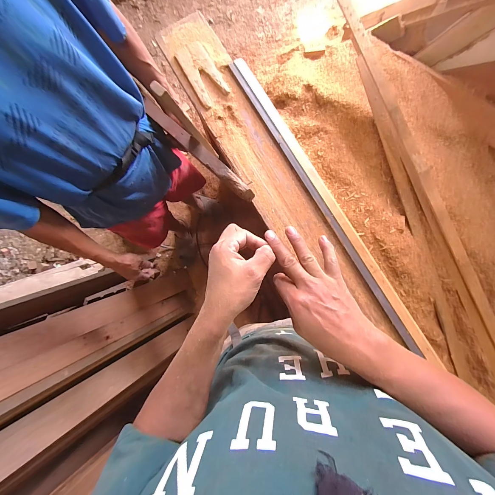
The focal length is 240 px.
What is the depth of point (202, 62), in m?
0.861
